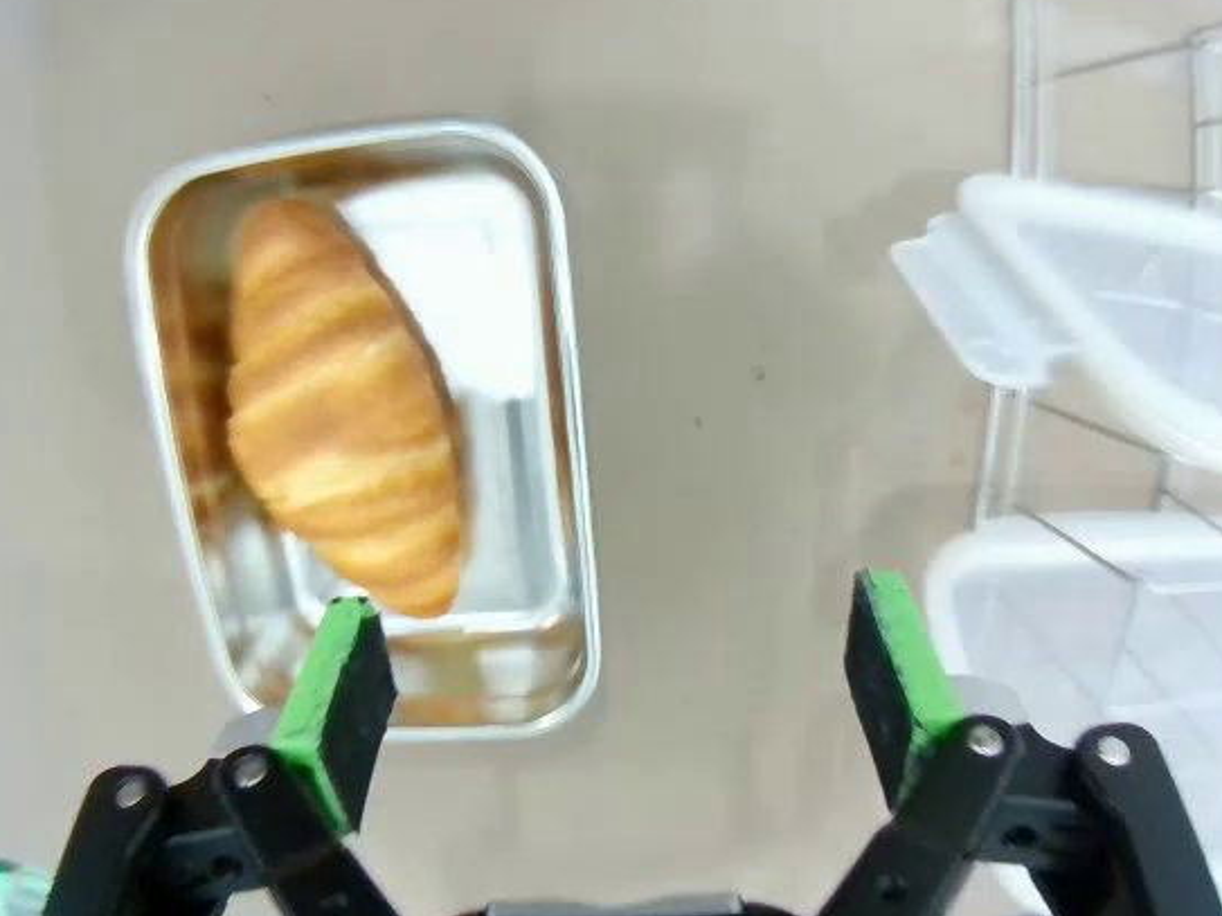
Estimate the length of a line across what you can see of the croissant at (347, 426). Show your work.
Actual size ≈ 11.6 cm
Edge pixels: (347, 226), (347, 579)
Size in the image = 579 - 226 = 353 px
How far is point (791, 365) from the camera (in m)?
0.276
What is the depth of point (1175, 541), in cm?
25.3
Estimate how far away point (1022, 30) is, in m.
0.243
